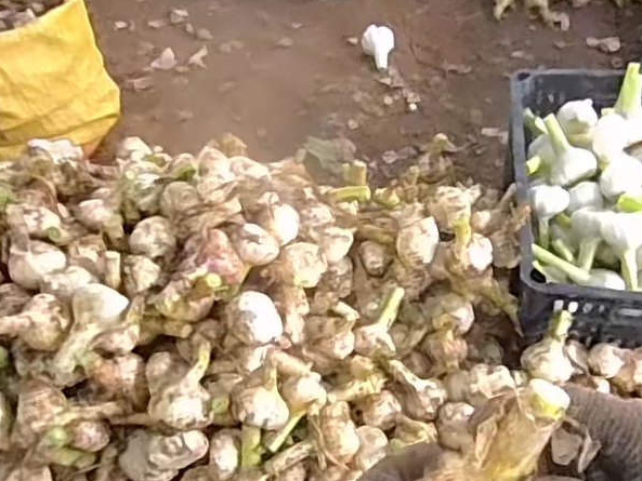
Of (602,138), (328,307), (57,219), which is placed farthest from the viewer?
(602,138)

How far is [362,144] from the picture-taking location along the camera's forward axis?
1183mm

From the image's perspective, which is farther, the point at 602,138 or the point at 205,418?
the point at 602,138

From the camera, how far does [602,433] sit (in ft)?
0.78

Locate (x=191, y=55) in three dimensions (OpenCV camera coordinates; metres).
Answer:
(-0.247, -0.359, 1.365)

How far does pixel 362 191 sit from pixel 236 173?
0.18 metres

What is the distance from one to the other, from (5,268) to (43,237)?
1.95 inches

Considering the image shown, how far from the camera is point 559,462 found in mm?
238

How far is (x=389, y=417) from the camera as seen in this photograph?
0.69 m

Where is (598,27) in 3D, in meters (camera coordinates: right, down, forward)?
(0.609, -0.459, 1.402)

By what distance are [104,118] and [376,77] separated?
1.683 feet

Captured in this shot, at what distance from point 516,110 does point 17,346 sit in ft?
2.23

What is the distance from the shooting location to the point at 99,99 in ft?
3.77

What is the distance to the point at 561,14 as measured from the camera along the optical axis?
56.14 inches

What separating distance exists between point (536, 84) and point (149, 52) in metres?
0.78

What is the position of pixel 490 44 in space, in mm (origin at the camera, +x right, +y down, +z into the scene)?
(369, -411, 1393)

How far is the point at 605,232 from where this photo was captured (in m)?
0.74

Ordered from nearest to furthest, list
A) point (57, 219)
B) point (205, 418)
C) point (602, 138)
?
1. point (205, 418)
2. point (57, 219)
3. point (602, 138)

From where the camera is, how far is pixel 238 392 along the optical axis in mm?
645

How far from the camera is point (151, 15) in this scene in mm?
1476

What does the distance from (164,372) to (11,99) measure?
0.57 m

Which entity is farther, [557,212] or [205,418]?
[557,212]
